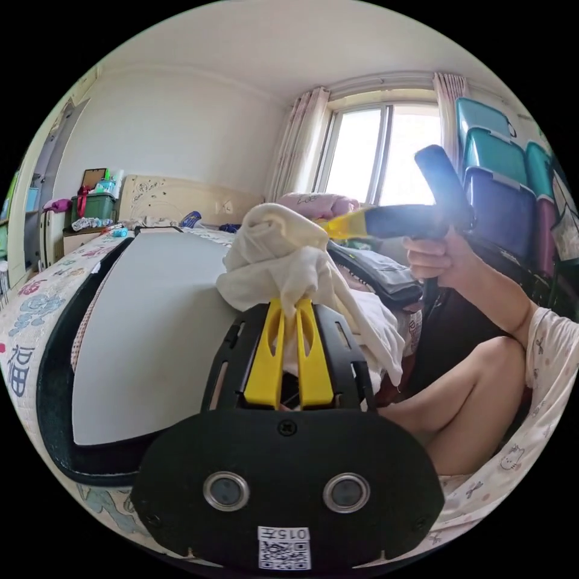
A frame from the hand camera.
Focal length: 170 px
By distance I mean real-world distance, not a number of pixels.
[INFO] line length point (x=206, y=268) to point (x=186, y=263): 0.11 m.
[INFO] line length point (x=216, y=207) to point (x=415, y=185): 3.55 m.
[INFO] line length point (x=189, y=172) to point (x=161, y=259): 3.06 m.
[INFO] point (x=415, y=185) vs point (x=186, y=263) depth delta: 1.08 m.
